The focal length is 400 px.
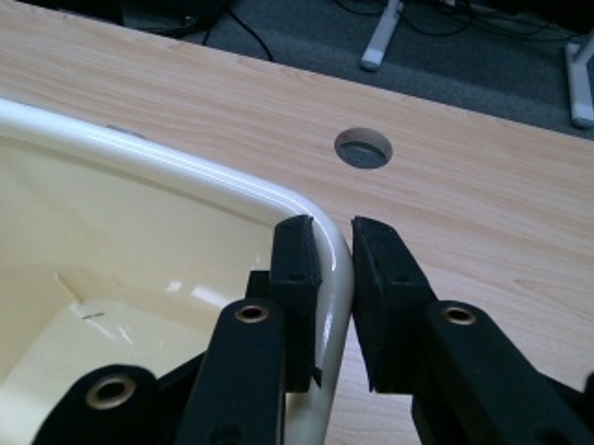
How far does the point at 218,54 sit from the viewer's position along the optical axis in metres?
0.413

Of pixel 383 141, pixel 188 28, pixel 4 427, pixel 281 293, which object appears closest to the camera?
pixel 281 293

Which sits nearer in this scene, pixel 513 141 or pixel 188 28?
pixel 513 141

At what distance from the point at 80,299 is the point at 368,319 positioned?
0.216 meters

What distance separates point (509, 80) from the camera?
4.959 feet

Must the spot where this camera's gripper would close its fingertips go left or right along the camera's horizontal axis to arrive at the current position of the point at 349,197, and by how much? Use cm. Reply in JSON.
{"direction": "right", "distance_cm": 3.3}

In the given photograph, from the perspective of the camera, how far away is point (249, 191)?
0.358ft

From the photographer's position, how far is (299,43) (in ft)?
5.135

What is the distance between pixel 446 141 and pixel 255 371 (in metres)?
0.344

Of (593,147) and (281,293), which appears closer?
(281,293)

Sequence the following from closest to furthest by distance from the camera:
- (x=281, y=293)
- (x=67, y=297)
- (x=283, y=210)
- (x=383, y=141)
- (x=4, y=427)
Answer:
(x=281, y=293)
(x=283, y=210)
(x=4, y=427)
(x=67, y=297)
(x=383, y=141)

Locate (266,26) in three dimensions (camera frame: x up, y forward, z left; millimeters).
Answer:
(790, 1619, 124)

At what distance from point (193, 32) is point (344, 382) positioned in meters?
1.617

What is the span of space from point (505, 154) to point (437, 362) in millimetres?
341

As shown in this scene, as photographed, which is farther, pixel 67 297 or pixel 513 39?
pixel 513 39

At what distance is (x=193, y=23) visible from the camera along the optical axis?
1.544 meters

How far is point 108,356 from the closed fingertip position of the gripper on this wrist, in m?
0.176

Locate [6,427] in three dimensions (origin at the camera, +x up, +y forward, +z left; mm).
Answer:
(-105, 204, 148)

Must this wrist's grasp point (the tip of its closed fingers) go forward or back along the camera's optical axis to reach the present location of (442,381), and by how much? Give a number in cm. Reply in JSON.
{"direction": "back", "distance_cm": 5.1}

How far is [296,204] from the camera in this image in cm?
10.7

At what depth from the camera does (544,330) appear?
263mm

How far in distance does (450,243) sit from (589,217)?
12.3cm

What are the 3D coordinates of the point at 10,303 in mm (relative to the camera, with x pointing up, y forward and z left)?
(-42, 207, 148)

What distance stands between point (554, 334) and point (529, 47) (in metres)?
1.789

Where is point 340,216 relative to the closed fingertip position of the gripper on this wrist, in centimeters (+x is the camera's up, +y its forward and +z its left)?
(1.1, 19.3, -2.4)

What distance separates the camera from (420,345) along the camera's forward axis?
7.2cm

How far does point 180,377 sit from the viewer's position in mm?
65
